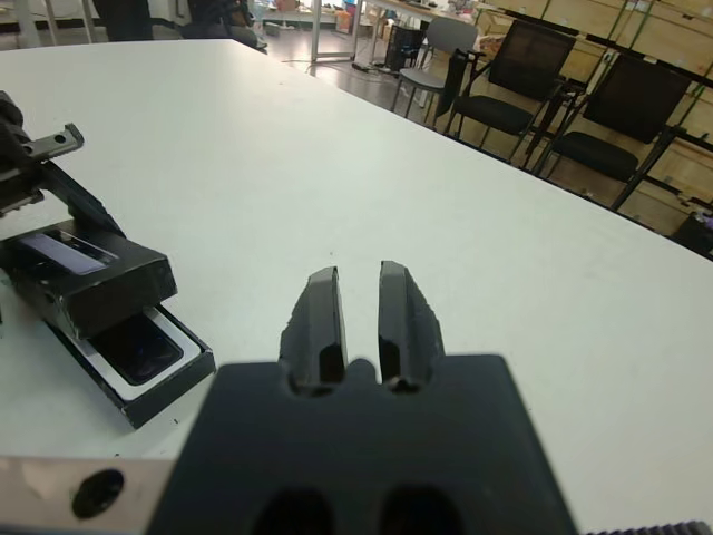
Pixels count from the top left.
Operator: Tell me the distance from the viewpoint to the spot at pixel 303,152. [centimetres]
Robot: 44.5 centimetres
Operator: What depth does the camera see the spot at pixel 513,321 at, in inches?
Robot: 11.4 inches
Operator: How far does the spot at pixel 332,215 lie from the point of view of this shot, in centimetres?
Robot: 35.1 centimetres
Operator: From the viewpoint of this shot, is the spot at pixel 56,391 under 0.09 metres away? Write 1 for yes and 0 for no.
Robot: 0
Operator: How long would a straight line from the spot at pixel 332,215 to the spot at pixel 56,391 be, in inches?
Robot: 10.1 inches
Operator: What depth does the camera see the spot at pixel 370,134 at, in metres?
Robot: 0.537 metres
